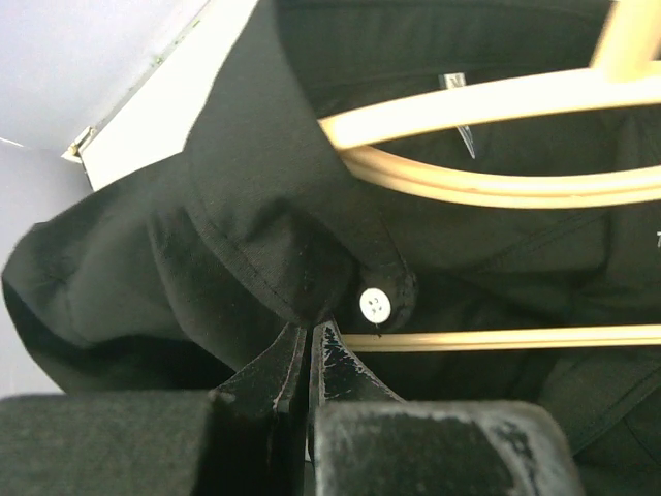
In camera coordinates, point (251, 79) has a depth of 10 cm.
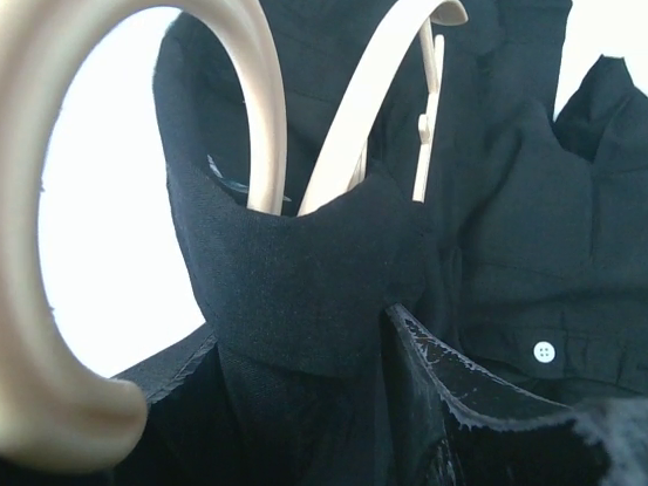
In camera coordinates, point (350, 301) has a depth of 11 cm.
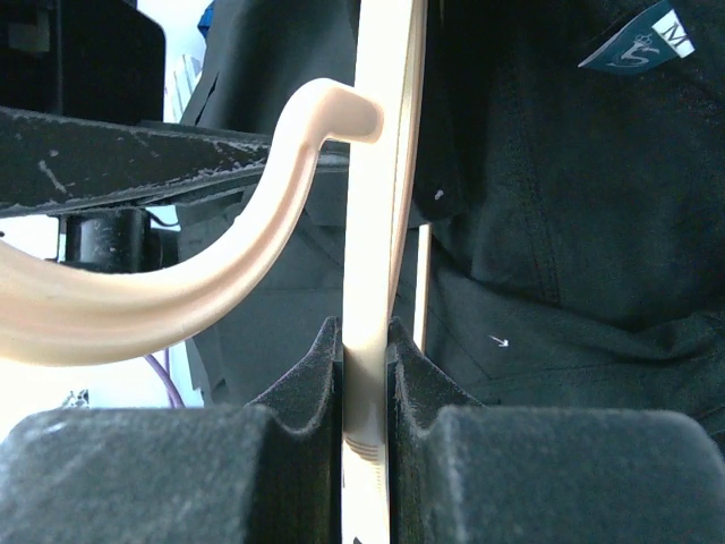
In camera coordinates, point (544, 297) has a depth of 18 cm.
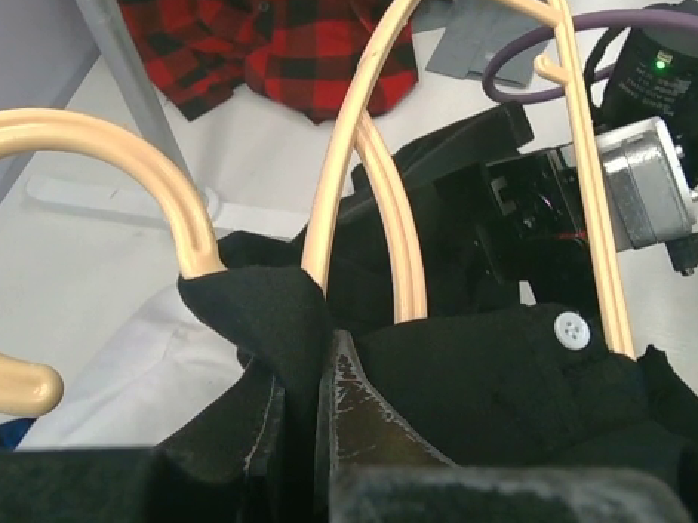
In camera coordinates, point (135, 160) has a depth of 13 cm.
